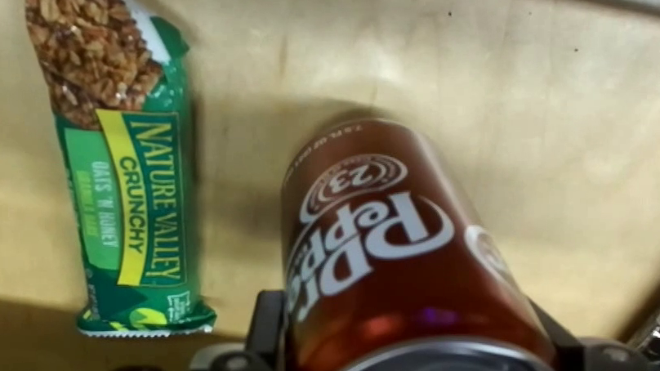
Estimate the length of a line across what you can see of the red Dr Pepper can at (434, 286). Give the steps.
Physical span ≈ 5.3 cm
Opposite edges: (287, 292), (515, 284)
Apparent span = √((515 - 287)² + (292 - 284)²) = 228 px
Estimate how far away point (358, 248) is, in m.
0.139
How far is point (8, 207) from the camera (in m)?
0.228
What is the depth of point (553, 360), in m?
0.121
